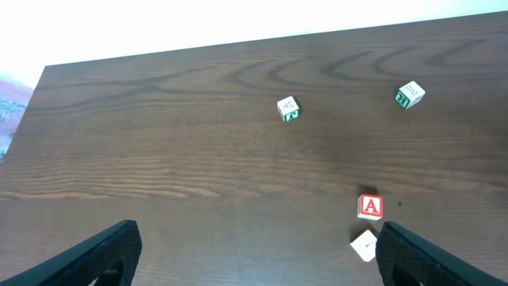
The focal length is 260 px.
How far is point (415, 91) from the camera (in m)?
0.430
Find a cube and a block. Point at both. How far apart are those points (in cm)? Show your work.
Cube: pixel (411, 92), depth ≈ 43.1 cm
Block: pixel (369, 205), depth ≈ 37.2 cm
Gap across the image ≈ 20.0 cm
Depth gap = 43.1 - 37.2 = 5.9 cm
Straight-line distance = √(gap across the image² + depth gap²) = √(20.0² + 5.9²) = 20.9 cm
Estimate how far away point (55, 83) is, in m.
0.642
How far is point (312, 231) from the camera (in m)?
0.400
